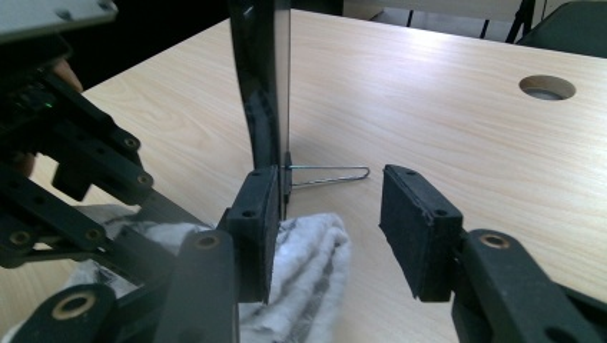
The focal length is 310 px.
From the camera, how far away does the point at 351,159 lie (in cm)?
29.6

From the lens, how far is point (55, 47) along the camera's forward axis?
0.353ft

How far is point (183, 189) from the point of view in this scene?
11.87 inches

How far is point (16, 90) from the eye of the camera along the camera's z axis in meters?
0.12

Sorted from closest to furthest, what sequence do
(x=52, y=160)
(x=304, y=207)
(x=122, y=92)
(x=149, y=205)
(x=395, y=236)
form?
(x=395, y=236)
(x=149, y=205)
(x=304, y=207)
(x=52, y=160)
(x=122, y=92)

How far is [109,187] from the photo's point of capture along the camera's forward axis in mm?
153

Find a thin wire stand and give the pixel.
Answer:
[329,175]

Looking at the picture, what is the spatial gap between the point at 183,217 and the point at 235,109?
252 millimetres

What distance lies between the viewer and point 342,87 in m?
0.39

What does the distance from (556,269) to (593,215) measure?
60 mm

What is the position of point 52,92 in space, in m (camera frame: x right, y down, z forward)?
(-0.113, -0.036, 0.139)

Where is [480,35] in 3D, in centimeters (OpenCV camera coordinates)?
(94.2, -72.5, 164.1)

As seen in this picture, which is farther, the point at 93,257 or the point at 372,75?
the point at 372,75

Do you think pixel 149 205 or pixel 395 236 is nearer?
pixel 395 236

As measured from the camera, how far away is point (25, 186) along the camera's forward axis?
11.8 centimetres

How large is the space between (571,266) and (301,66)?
1.192 feet

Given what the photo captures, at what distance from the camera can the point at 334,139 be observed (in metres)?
0.32

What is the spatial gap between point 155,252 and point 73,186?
0.07 m
